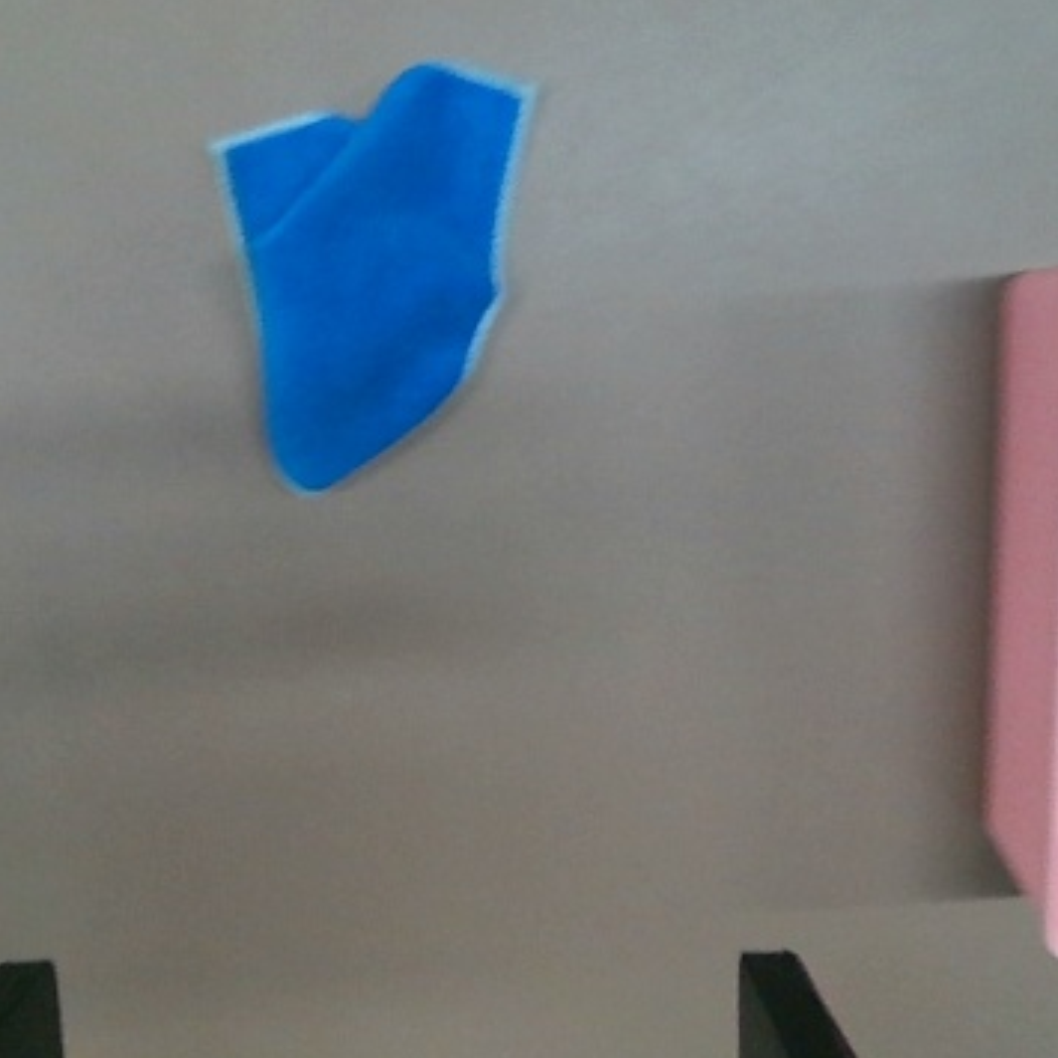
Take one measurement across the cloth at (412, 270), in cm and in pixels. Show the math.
True size ~ 12.6 cm
Endpoints: (250, 299), (503, 255)
Size in the image = sqrt((503 - 250)**2 + (299 - 255)**2) = 257 px
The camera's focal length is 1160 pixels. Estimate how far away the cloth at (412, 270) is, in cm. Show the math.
Distance from the camera = focal length * true size / size in the image = 1160 * 12.6 / 257 = 56.9 cm
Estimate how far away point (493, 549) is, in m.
0.601
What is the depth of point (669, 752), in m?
0.625
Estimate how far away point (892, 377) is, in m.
0.569
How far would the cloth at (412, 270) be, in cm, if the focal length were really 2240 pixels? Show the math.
Distance from the camera = focal length * true size / size in the image = 2240 * 12.6 / 257 = 109.8 cm
